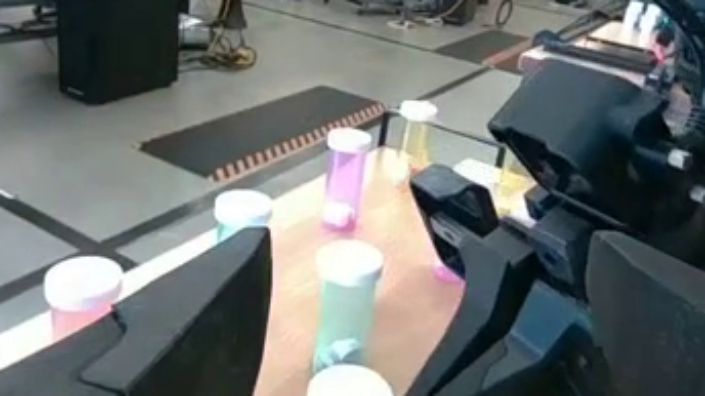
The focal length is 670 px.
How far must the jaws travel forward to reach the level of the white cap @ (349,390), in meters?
roughly 0.068 m
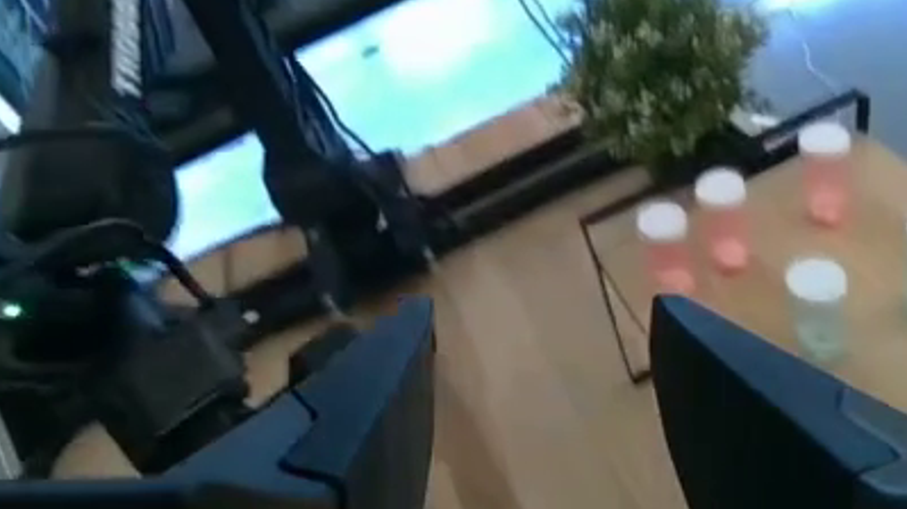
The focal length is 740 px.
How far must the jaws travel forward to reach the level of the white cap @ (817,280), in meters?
roughly 0.208 m
